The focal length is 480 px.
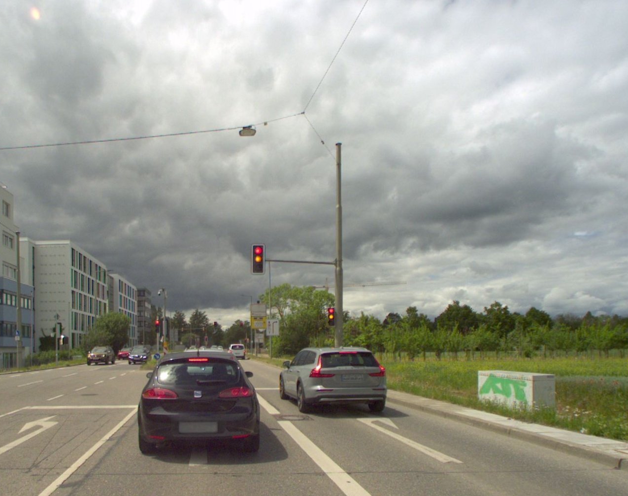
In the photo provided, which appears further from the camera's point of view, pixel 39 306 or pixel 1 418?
pixel 39 306

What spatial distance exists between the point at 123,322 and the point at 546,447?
186ft

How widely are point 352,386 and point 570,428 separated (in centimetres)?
362

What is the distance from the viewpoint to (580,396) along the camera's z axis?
1844cm

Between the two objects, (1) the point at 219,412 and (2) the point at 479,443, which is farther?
(2) the point at 479,443

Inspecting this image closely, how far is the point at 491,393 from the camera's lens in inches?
502

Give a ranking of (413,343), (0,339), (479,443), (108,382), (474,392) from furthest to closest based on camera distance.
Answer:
(413,343) > (0,339) > (108,382) > (474,392) > (479,443)

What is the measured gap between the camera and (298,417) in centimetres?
978

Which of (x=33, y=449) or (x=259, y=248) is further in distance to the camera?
(x=259, y=248)

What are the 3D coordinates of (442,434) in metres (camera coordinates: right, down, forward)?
(2.05, 3.04, 8.17)

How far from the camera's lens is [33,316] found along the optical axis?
56555mm

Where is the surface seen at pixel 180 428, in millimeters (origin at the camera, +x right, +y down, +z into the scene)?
(-1640, 2170, 5464)

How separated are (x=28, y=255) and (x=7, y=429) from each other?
239ft

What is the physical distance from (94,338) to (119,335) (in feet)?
26.1

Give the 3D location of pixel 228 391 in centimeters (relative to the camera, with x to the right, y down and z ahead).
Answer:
(-115, 188, 618)

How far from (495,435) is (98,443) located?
20.9ft

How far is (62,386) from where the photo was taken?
16.5m

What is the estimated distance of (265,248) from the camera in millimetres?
22453

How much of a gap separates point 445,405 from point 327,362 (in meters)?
2.77

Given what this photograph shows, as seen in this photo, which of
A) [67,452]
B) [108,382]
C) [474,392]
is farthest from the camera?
[108,382]

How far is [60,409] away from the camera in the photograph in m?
10.2

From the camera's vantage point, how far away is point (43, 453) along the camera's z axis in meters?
5.76

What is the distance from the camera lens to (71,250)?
72.7 m
